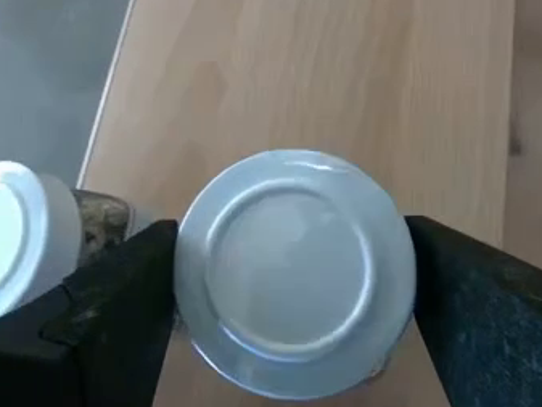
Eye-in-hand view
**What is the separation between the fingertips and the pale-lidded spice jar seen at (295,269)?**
17 mm.

